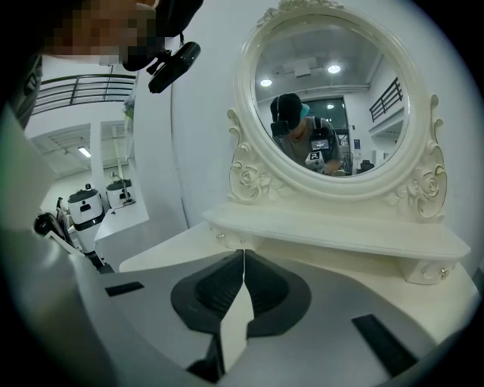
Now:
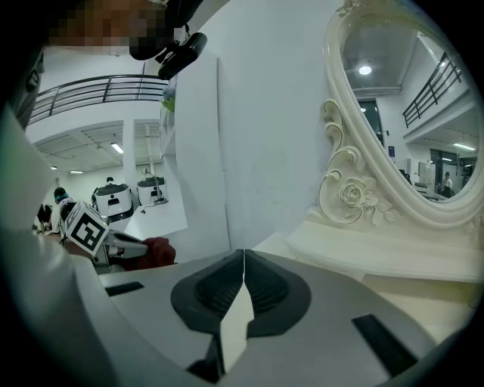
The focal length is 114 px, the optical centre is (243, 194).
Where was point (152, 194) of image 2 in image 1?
[120, 197]
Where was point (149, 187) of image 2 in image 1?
[117, 190]
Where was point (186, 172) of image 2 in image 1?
[144, 173]
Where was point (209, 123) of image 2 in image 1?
[162, 129]
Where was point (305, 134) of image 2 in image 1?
[223, 136]
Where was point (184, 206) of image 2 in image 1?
[144, 201]
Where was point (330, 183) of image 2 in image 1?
[237, 171]
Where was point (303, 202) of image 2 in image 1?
[227, 188]
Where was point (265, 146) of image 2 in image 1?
[201, 147]
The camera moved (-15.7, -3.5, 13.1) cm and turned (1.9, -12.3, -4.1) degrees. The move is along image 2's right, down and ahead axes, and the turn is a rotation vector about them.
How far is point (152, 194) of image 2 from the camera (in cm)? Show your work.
Same point in image 1: (120, 197)
Lens distortion: too large to triangulate
Depth by eye: about 141.6 cm
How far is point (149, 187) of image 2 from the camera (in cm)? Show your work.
Same point in image 1: (117, 190)
Lens distortion: too large to triangulate
Depth by eye: about 142.2 cm
